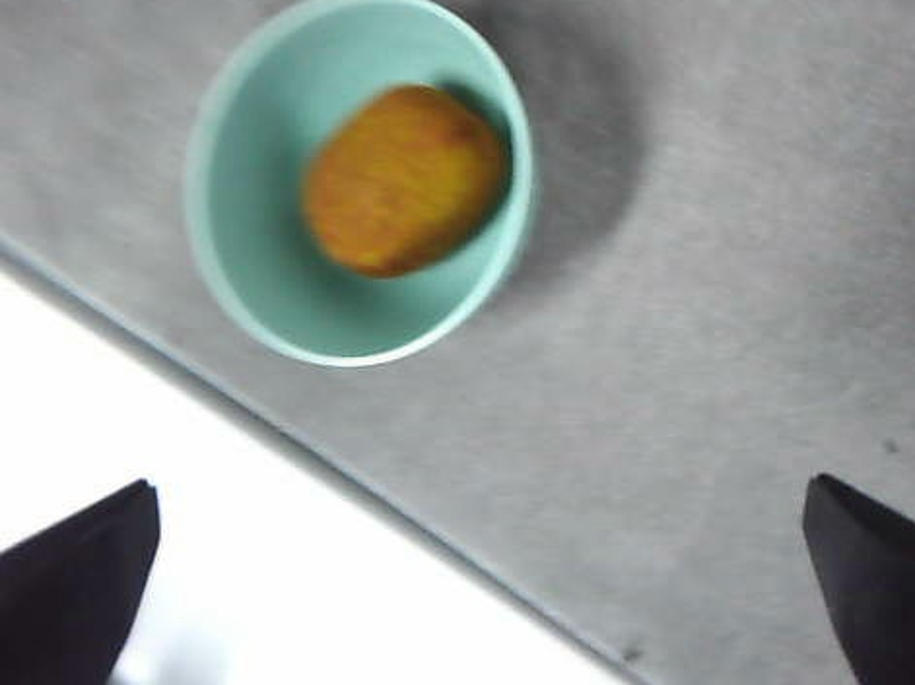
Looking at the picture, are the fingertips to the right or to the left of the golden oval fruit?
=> Right.
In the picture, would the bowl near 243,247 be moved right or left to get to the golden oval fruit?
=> Right.
